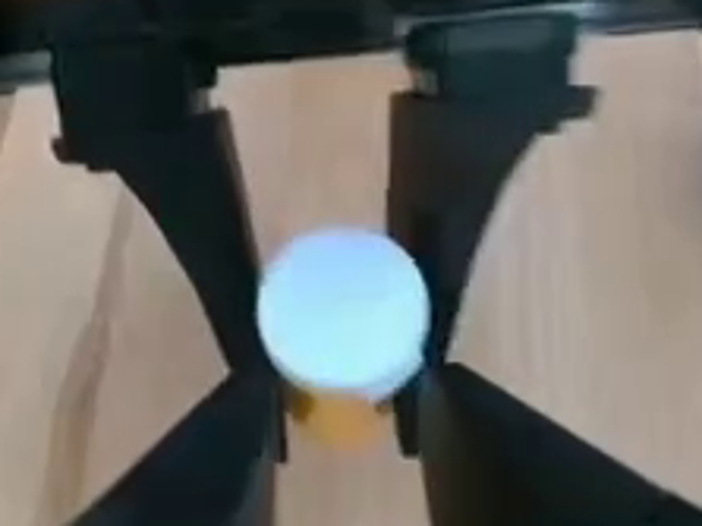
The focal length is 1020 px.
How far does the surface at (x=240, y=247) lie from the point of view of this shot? 18.7 centimetres.
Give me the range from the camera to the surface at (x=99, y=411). 28.2 centimetres.
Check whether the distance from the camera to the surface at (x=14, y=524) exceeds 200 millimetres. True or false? True.
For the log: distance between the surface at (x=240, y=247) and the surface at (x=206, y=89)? 2.9 centimetres.
